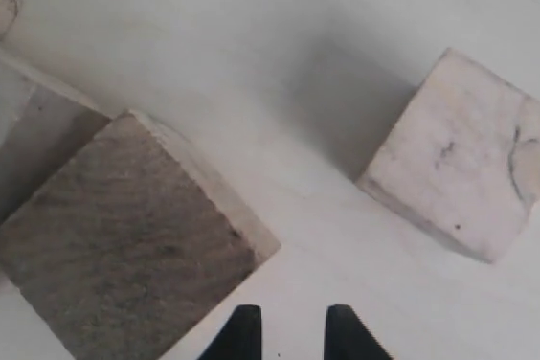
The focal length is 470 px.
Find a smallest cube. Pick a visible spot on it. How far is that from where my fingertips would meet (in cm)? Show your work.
Where the fingertips would meet: at (297, 341), depth ≈ 12.0 cm
Smallest cube: at (469, 151), depth ≈ 11.3 cm
Forward = object depth − fingertip depth = 11.3 − 12.0 = -0.7 cm
Right of the fingertips ≈ 4.1 cm
Down from the fingertips ≈ -4.7 cm
Straight-line distance = √(forward² + right² + down²) = √((-0.7)² + 4.1² + (-4.7)²) = 6.3 cm
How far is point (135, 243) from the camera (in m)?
0.10
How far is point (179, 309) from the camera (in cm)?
10.4
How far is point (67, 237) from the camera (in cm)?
10.5
